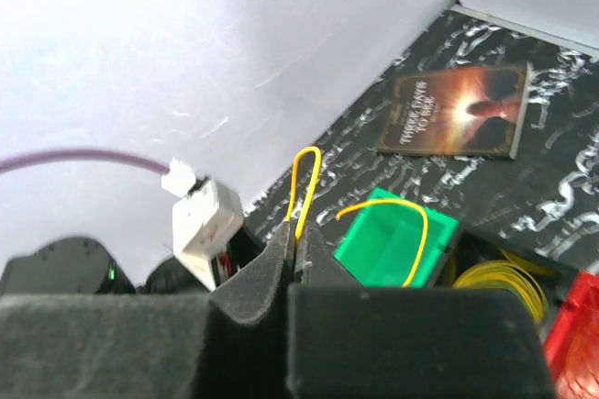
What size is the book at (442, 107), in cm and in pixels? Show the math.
Actual size: about 20.5 cm
Opposite edges: (391, 106), (524, 111)
Size in the image = sqrt((524 - 391)^2 + (111 - 106)^2) = 133 px
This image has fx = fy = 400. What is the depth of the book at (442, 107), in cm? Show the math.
Depth = focal length * actual size / size in the image = 400 * 20.5 / 133 = 61.7 cm
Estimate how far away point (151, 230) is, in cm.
75.1
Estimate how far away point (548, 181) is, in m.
0.475
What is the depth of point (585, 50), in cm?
52.8
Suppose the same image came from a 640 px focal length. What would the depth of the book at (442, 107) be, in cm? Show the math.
Depth = focal length * actual size / size in the image = 640 * 20.5 / 133 = 98.6 cm
